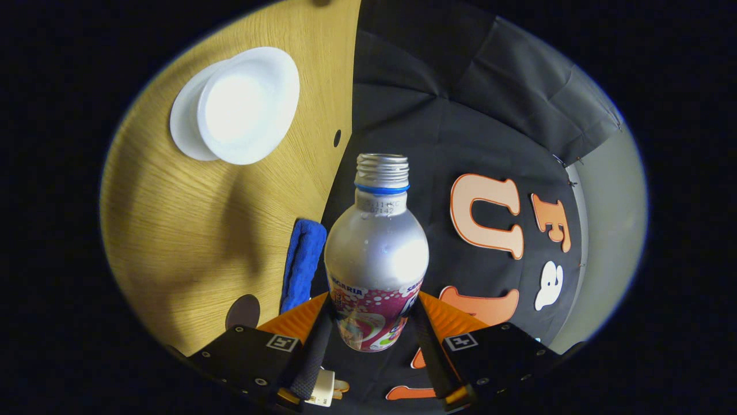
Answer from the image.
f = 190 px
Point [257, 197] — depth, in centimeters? Estimated at 19.9 cm.
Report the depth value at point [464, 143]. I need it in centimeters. About 59.7 cm from the camera.
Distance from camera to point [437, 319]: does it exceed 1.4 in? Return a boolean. true
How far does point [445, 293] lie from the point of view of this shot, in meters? Approximately 0.432 m.
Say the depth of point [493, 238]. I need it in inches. It's about 18.4 in away.
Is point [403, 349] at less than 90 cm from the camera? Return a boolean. true
